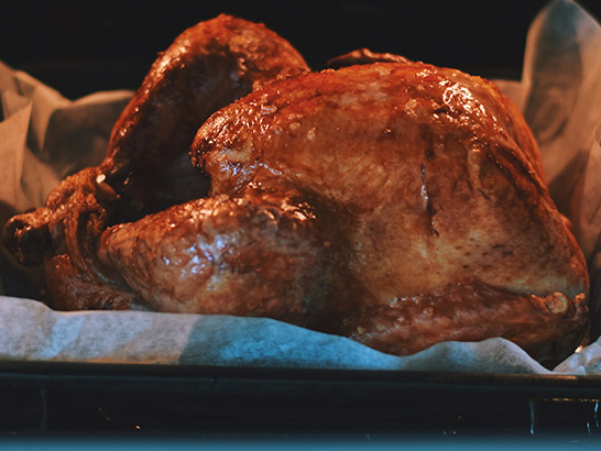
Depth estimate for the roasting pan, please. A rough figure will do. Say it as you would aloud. sixty-seven centimetres
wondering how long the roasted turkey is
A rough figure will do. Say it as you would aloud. thirty-four centimetres
